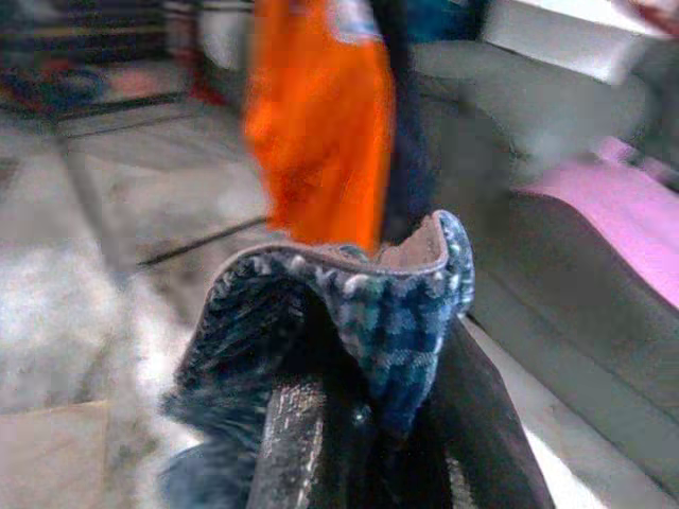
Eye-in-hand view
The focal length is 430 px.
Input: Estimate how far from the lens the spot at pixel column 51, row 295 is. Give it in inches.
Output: 37.1 inches.
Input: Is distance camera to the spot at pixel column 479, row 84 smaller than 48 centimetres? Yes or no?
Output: No.
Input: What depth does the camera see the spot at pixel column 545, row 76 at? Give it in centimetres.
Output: 89.1 centimetres.
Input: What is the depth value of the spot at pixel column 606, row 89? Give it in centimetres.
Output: 97.6 centimetres.
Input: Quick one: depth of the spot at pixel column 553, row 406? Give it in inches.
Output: 38.1 inches.
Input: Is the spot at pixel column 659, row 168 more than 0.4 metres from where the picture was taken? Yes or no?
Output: Yes.
